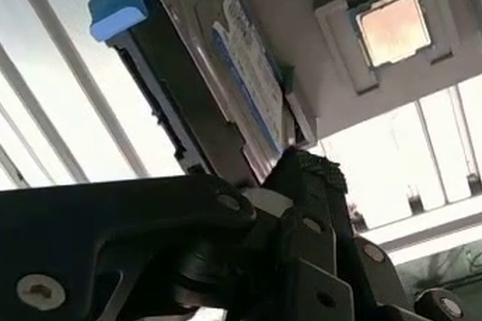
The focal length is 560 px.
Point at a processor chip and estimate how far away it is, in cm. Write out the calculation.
Location: (393, 28)
Edge pixels: (361, 39), (423, 18)
Size in the image = sqrt((423 - 361)^2 + (39 - 18)^2) = 65 px
True size: about 3.4 cm
Depth = focal length * true size / size in the image = 560 * 3.4 / 65 = 29.3 cm
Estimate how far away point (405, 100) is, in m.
0.324
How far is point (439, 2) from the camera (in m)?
0.286
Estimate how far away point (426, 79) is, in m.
0.316
